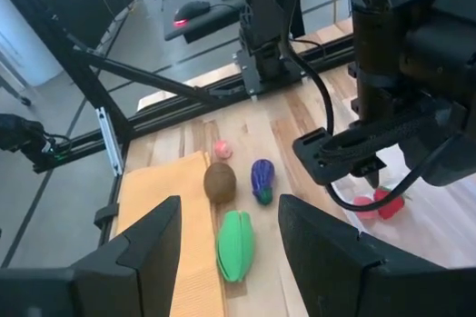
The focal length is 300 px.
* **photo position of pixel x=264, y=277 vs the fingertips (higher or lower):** lower
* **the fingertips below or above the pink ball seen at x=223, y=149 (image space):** below
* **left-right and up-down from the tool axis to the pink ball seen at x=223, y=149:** 2.4 centimeters right, then 12.0 centimeters down
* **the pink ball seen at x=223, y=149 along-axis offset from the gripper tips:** 40.2 centimeters
